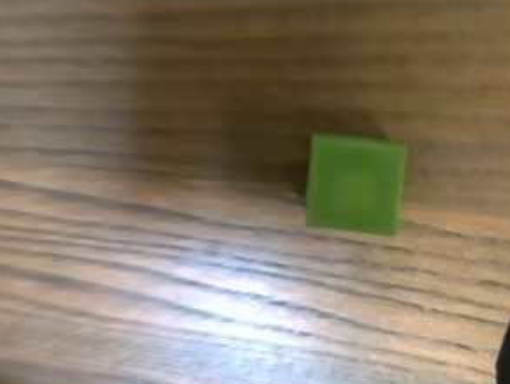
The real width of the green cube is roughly 2.6 cm.
